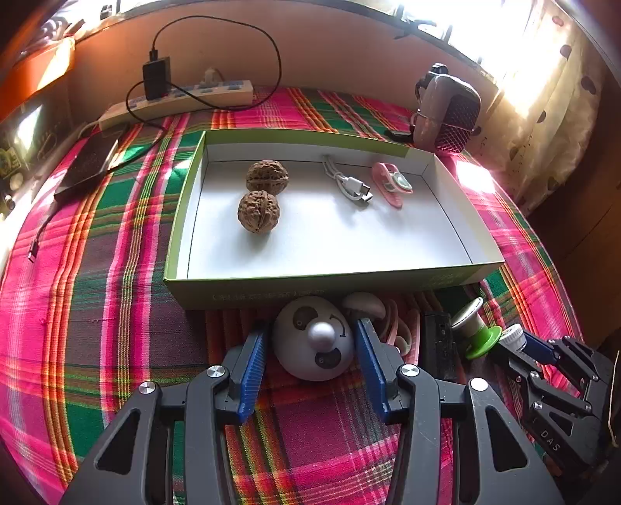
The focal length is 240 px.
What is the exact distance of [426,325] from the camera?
0.415ft

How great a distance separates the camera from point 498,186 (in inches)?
13.24

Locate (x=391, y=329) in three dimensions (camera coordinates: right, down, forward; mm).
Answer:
(45, 37, 126)

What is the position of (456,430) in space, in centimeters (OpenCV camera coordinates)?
(5.1, 5.8, 5.6)

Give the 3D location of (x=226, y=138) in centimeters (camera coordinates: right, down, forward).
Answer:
(-7.4, -10.9, 18.0)

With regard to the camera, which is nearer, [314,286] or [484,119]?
[314,286]

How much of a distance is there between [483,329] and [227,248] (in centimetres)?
18.0

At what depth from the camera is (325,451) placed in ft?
0.318

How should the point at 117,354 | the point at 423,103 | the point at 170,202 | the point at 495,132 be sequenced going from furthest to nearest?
the point at 495,132 → the point at 423,103 → the point at 170,202 → the point at 117,354

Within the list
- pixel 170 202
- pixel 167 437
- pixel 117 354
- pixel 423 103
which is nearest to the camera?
pixel 167 437

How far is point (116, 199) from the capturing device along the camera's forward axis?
0.158 m

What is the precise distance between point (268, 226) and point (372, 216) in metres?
0.091

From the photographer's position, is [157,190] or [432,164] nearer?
[157,190]

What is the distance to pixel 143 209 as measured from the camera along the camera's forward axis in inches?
6.14

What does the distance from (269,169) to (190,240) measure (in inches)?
2.92

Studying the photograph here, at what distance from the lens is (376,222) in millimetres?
191

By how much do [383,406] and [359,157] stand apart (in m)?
0.220

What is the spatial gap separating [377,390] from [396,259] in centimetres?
11.9

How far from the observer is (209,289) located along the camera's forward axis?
10.6 centimetres

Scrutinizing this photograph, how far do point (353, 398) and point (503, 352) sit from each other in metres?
0.124

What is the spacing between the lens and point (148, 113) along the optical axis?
0.238 meters

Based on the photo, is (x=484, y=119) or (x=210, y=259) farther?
(x=484, y=119)

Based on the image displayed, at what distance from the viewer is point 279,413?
105mm
